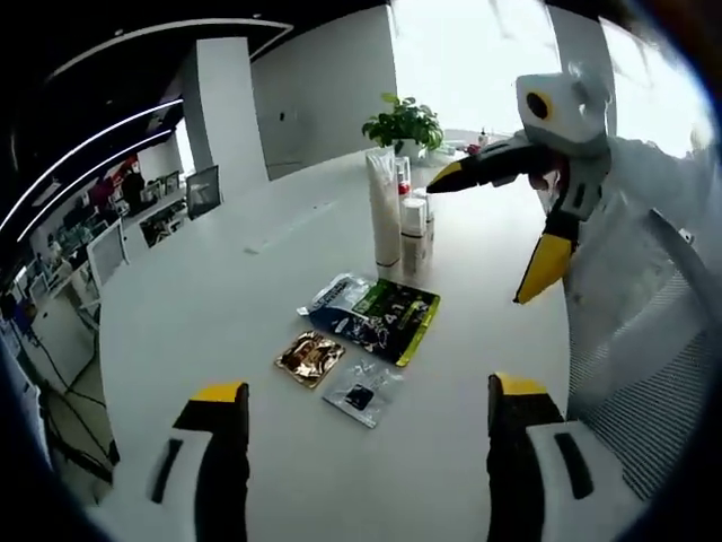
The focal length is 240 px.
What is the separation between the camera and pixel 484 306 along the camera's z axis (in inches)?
11.21

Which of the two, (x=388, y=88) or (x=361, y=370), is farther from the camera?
(x=388, y=88)

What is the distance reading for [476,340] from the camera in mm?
245

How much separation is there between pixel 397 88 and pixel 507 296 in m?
2.686

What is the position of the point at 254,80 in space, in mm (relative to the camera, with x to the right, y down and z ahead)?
(-1775, -3039, 2577)

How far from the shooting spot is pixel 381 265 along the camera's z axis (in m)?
0.331

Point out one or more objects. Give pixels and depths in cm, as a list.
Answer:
- green-and-black printed pouch [386,320]: 28.3 cm
- tall white squeeze tube [385,208]: 27.8 cm
- white tabletop [203,294]: 37.2 cm
- shorter white bottle [414,229]: 28.3 cm
- potted green plant [404,122]: 89.6 cm
- gold foil sachet [309,358]: 25.1 cm

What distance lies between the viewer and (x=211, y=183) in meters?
1.720

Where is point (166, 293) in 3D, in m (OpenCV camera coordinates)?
(-0.441, 0.049, 0.389)

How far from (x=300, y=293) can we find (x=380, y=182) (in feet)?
0.650

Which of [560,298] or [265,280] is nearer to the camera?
[560,298]

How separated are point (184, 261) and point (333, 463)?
59.6cm

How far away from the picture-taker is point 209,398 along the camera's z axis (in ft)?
0.237

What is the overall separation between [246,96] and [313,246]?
2.993m

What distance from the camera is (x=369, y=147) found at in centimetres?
258.3

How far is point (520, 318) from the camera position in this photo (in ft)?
0.842

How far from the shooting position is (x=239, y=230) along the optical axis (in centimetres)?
59.3

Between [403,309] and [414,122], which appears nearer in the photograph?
[403,309]
